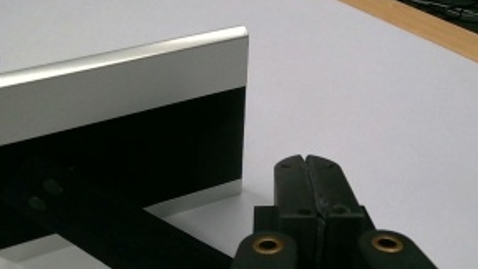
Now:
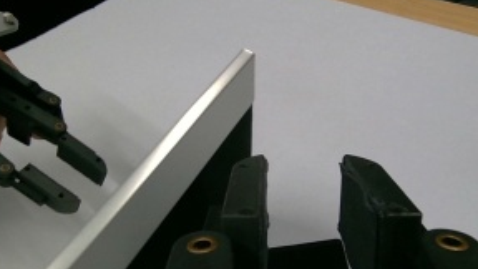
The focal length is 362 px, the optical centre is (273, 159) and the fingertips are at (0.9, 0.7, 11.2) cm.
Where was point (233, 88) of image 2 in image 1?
[209, 53]
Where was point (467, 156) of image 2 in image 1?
[436, 171]
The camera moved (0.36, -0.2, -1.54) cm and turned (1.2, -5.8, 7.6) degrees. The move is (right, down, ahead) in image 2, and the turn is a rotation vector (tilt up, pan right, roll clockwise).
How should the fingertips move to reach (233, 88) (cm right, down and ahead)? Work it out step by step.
Match in image 1: (209, 53)
Lens distortion: small, but the parallax is too slight for a reliable depth
Estimated depth ≈ 15.0 cm
Right of the camera = (x − centre x) × depth ÷ focal length = (233 − 273) × 15.0 ÷ 362 = -1.7 cm
Down from the camera = (y − centre y) × depth ÷ focal length = (88 − 159) × 15.0 ÷ 362 = -2.9 cm
From the fingertips = (right, down, depth) − fingertips = (-1.7, -2.9, 15.0) − (0.9, 0.7, 11.2) = (-2.6, -3.6, 3.8) cm
Would closing now pinch that exact spot? no
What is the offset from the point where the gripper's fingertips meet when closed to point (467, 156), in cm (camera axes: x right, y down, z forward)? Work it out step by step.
Match in image 1: (436, 171)
Lens distortion: small
With the camera's turn undone = (436, 171) rotated by (-1.2, 5.8, -7.6) degrees = (483, 154)
Parallax in x = 483 − 467 = 16 px
Pixels from centre = 483 − 273 = 210 px
Depth = (focal length × move right − pixels from centre × move ahead) ÷ parallax = (362 × 0.36 − 210 × (-1.54)) ÷ 16 = (130.32 − (-323.4)) ÷ 16 = 453.72 ÷ 16 = 28.4 cm
Right of the camera = (x − centre x) × depth ÷ focal length = (467 − 273) × 28.4 ÷ 362 = 15.2 cm
Down from the camera = (y − centre y) × depth ÷ focal length = (156 − 159) × 28.4 ÷ 362 = -0.2 cm
From the fingertips = (right, down, depth) − fingertips = (15.2, -0.2, 28.4) − (0.9, 0.7, 11.2) = (14.3, -0.9, 17.2) cm
Would closing now pinch that exact spot? no
